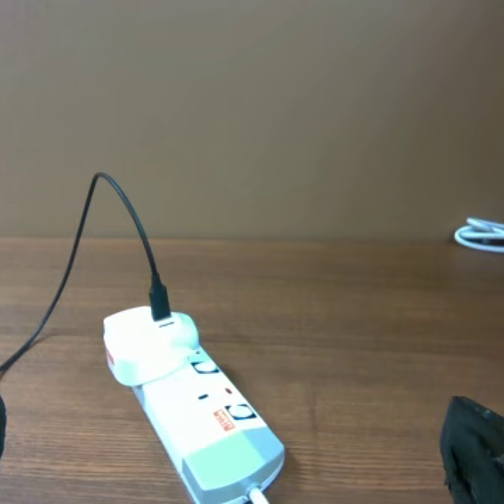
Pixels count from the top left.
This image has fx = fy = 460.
Tell me how the hand must move, in its own frame, to be at the socket at (216, 426). I need it in m.
=> 0.006 m left, 0.160 m down, 0.154 m forward
Camera view: the white adapter at (151, 347) left or right of the gripper?
=> Left
Give the along-axis distance from the fingertip plane to the white adapter at (151, 347). I need it in m.
=> 0.201 m
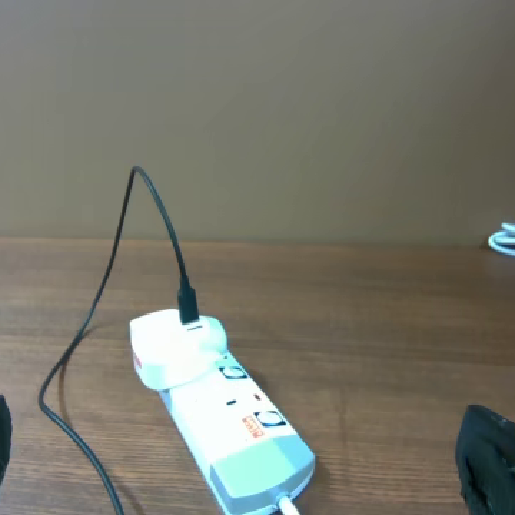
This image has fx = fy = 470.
Camera view: the red switches at (272, 418) left or right of the gripper?
=> Right
Give the along-axis distance from the fingertip plane to the red switches at (272, 418). I need it in m.
=> 0.171 m
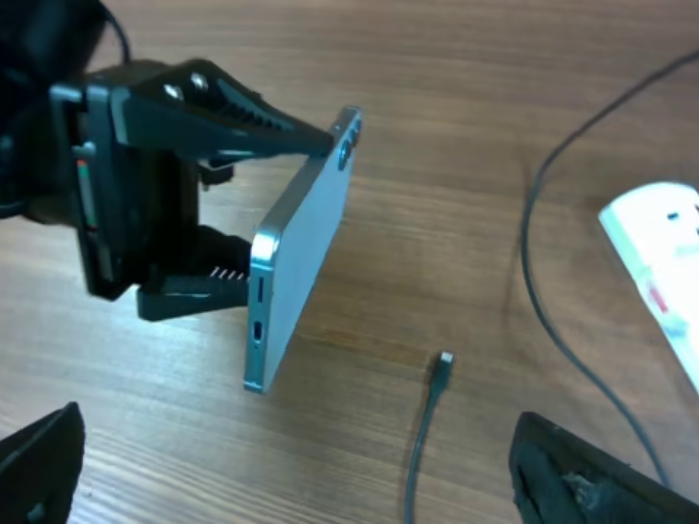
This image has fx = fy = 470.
Camera view: the white socket at (695, 291) left or right of the gripper?
=> Right
Give the along-axis distance from the fingertip plane to the white socket at (695, 291). I need it in m.
=> 0.196 m
